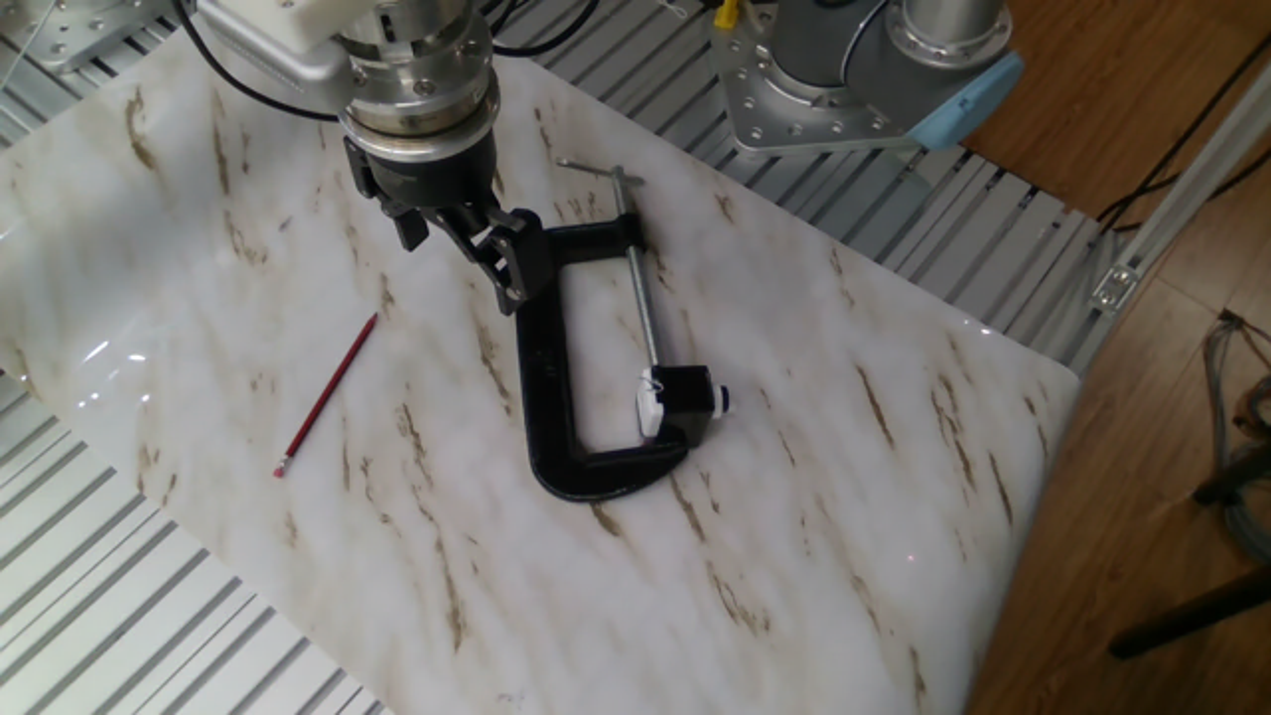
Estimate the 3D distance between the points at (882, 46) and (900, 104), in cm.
5.7
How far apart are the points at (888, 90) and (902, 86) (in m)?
0.021
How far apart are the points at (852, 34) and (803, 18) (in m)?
0.059
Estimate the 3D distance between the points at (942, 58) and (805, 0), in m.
0.164
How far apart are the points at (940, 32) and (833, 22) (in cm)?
13.6
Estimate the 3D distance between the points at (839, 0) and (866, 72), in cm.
7.4
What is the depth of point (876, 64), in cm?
89.3
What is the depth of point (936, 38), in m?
0.815
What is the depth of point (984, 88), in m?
0.842
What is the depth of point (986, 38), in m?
0.812
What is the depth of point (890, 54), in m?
0.863
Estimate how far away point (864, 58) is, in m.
0.901
